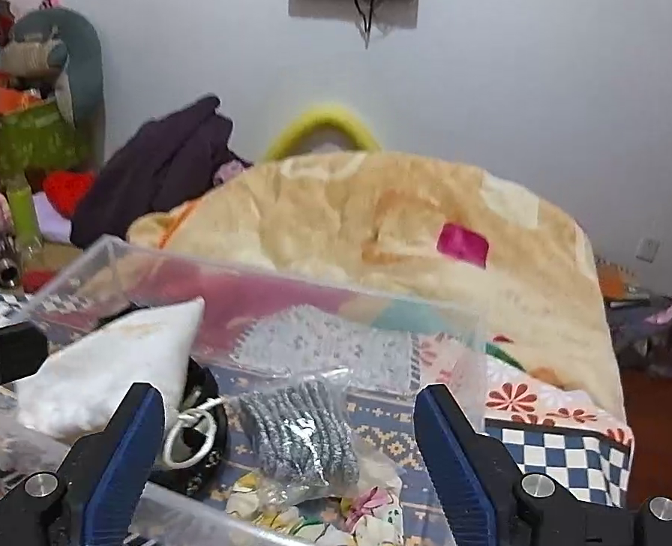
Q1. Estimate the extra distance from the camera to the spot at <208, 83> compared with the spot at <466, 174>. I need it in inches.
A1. 28.1 inches

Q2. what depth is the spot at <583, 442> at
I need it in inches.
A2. 10.2 inches

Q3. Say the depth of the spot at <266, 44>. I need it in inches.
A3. 55.2 inches

